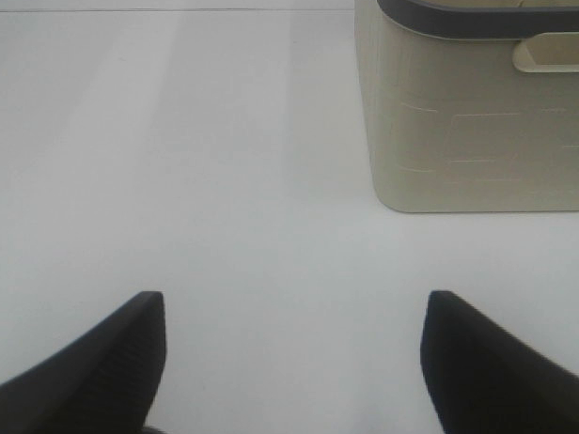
Q: I want the one farther from the camera, point (453,330) or point (546,124).
A: point (546,124)
Q: Point (403,365) is less than 10 cm from camera, true? Write 1 for yes and 0 for no.
A: 0
Q: Now determine: point (201,390) or point (153,104), which is farther from the camera?
A: point (153,104)
Q: Which is farther out, point (463,152) or point (216,77)?
A: point (216,77)
Q: Compute the norm of the vector from point (453,330) to point (216,77). [centimeters] Just the number.
A: 45.1
